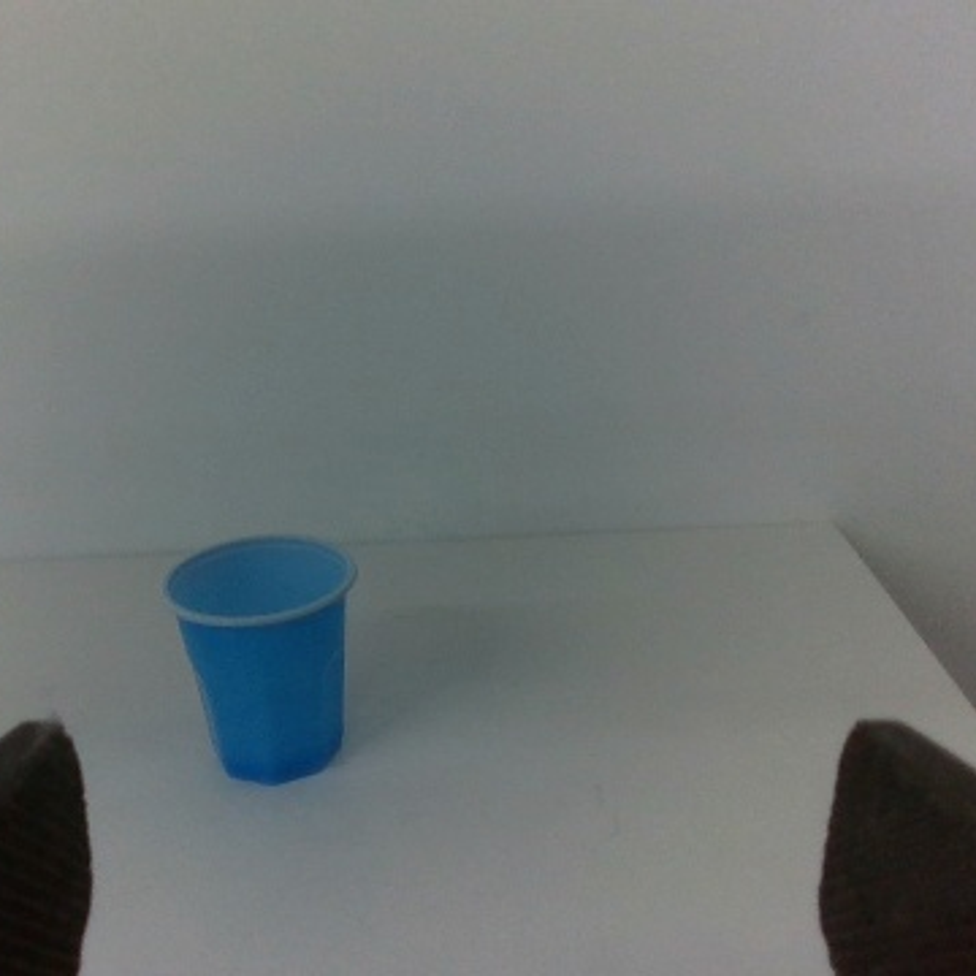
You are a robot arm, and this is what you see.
Would the hand remain short of the cup following a 20 cm forward move along its axis? Answer yes or no.
Yes.
Which way to the cup from the tool tip, left or right?
The cup? left.
